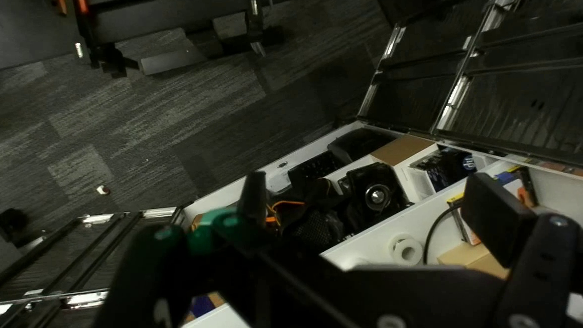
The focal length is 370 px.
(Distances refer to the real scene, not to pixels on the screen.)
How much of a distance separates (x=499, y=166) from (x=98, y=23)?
703 millimetres

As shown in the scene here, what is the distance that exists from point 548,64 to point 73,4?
76.6 cm

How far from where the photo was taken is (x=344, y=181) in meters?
1.040

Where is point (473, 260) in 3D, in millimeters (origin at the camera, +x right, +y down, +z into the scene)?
(322, 171, 640)

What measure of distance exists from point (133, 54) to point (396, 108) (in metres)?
1.089

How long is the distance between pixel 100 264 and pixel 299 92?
1.016 metres

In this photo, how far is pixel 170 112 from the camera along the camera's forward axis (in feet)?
5.211

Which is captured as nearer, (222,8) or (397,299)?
(397,299)

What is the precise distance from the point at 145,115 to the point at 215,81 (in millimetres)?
332

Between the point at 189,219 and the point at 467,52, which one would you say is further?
the point at 189,219

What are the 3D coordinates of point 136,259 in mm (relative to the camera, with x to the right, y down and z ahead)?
(-40, 25, 95)

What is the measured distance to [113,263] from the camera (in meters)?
1.033

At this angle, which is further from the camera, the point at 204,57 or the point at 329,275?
the point at 204,57

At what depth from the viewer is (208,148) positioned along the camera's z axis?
1628 mm

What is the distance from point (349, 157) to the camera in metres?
1.186

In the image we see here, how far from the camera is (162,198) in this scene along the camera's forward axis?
5.405 ft

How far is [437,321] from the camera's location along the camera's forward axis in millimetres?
78

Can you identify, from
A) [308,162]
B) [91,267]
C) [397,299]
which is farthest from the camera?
[308,162]

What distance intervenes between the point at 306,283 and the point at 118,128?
1.683 m

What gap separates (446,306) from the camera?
8.2 centimetres

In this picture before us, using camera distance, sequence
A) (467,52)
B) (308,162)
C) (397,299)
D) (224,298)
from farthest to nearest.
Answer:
(308,162) → (467,52) → (224,298) → (397,299)

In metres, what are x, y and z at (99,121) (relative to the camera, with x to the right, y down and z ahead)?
(-0.813, -0.181, 1.568)

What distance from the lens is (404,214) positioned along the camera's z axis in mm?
672
